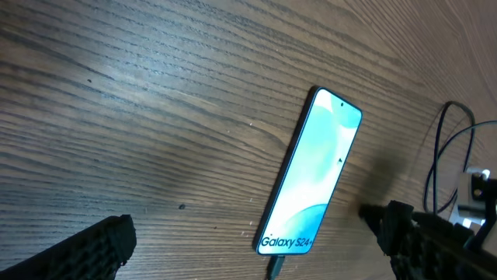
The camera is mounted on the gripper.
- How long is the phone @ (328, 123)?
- about 15.5cm
